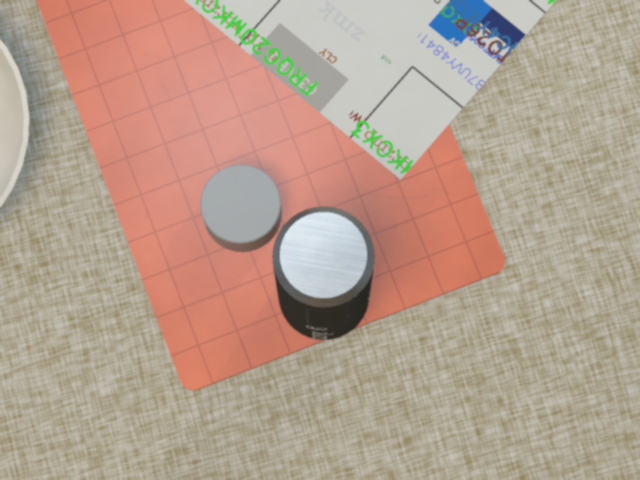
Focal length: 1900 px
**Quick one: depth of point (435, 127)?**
113.0 cm

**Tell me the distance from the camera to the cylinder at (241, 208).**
109.2 cm

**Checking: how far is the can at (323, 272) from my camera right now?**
97.8 cm

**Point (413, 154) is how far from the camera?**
112.7 cm

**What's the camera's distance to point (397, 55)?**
113.9 cm

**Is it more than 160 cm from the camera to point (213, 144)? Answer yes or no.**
no

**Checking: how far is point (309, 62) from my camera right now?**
113.8 cm

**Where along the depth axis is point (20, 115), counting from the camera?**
109.5 cm

